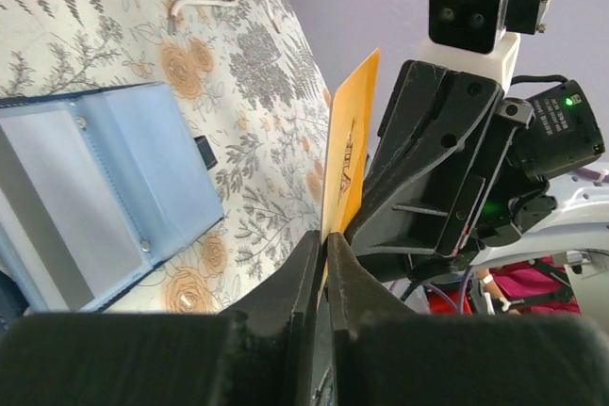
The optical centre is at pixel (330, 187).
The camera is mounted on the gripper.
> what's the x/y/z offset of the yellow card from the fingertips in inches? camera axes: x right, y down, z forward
(0.4, -1.8, -0.6)
